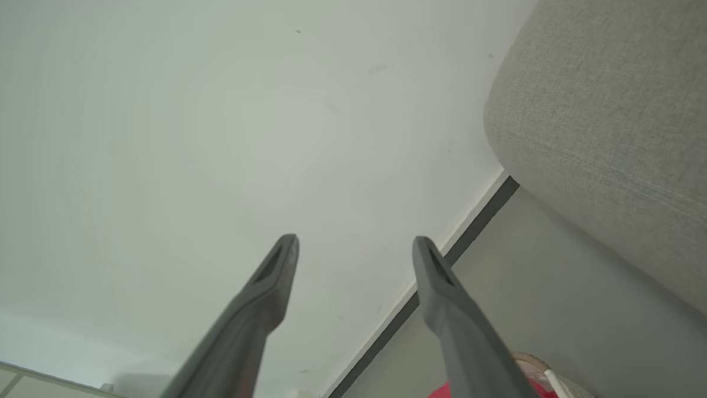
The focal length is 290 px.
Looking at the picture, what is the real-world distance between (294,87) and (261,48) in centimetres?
8.5

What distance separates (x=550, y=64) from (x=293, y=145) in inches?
18.91

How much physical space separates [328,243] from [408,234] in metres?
0.209

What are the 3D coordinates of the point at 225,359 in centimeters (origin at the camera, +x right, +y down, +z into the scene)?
(-2.8, 3.5, 6.1)

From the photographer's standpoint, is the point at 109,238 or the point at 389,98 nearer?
the point at 389,98

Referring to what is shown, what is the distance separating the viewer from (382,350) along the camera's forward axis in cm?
91.7

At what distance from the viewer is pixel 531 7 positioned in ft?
1.820

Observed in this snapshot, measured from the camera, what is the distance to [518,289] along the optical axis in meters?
0.589

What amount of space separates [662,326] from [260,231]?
2.483 ft

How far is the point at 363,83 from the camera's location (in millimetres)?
596

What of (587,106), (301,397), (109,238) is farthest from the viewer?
(301,397)

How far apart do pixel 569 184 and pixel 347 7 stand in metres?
0.481

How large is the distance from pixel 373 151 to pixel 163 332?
0.814m

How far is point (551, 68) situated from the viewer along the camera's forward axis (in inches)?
10.68

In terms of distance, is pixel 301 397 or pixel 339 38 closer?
pixel 339 38

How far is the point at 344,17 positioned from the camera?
548 millimetres

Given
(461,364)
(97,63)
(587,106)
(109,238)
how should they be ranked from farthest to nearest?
(109,238) → (97,63) → (587,106) → (461,364)

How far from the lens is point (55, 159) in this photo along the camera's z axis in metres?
0.610

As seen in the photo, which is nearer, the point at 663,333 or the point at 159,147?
the point at 663,333

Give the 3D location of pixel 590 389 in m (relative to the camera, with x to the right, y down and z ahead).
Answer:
(0.361, 0.289, 0.393)

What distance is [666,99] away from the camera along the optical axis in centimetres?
16.8

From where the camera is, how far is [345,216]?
71.7cm

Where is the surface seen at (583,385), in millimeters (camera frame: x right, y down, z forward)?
(358, 287, 404)
